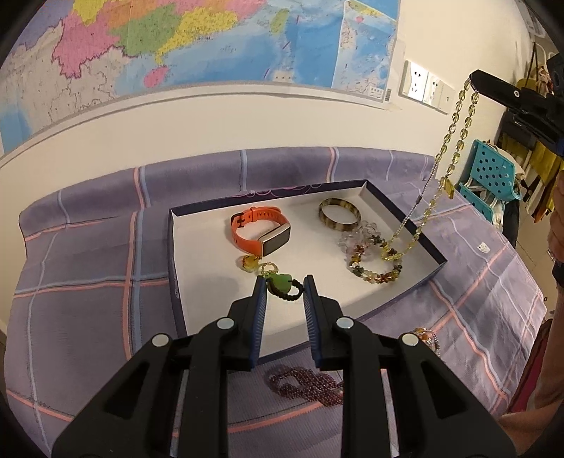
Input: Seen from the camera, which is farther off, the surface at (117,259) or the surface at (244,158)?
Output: surface at (244,158)
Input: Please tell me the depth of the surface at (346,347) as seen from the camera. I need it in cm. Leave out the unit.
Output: 6.8
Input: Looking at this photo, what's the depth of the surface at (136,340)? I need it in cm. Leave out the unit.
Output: 14.0
